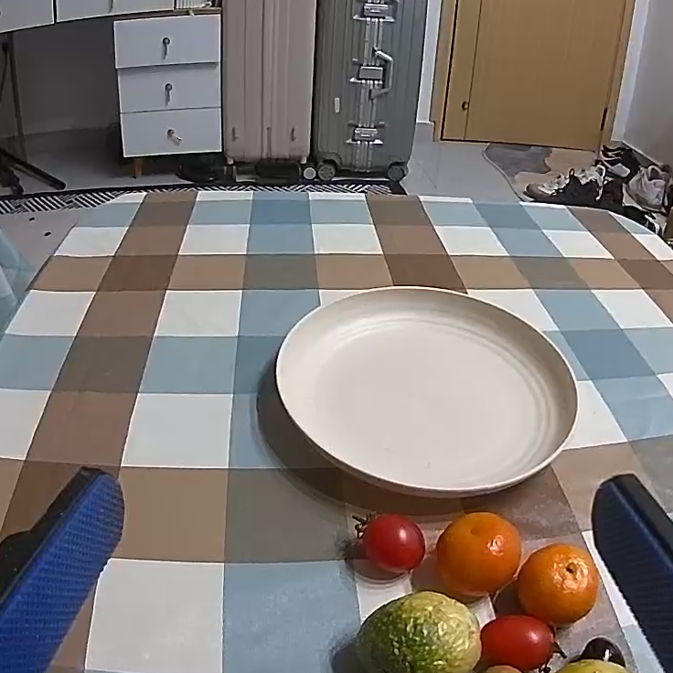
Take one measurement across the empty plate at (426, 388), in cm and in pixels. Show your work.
Physical size ≈ 21.9 cm
Edge pixels: (275, 365), (575, 419)
Size in the image = √((575 - 275)² + (419 - 365)²) = 305 px
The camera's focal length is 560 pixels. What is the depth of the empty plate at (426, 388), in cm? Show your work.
Depth = focal length · physical size / size in the image = 560 · 21.9 / 305 = 40.2 cm
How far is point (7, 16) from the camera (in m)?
1.511
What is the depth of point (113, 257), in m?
0.555
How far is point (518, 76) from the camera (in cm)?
248.7
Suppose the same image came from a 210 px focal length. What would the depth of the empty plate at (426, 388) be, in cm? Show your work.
Depth = focal length · physical size / size in the image = 210 · 21.9 / 305 = 15.1 cm
